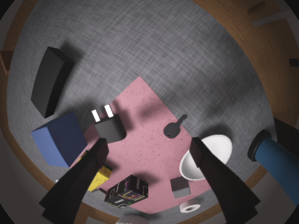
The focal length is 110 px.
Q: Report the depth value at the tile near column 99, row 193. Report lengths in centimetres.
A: roughly 20 centimeters
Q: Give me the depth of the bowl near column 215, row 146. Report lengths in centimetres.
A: roughly 17 centimeters
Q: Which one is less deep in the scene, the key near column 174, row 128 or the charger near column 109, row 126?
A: the charger
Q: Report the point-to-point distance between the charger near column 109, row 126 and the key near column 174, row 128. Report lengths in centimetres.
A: roughly 9 centimeters
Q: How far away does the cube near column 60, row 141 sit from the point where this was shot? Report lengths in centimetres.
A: roughly 11 centimeters
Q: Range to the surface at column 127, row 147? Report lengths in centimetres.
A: roughly 17 centimeters
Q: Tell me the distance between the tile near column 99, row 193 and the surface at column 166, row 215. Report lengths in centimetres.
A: roughly 27 centimeters
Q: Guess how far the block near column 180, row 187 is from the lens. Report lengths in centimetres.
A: roughly 16 centimeters
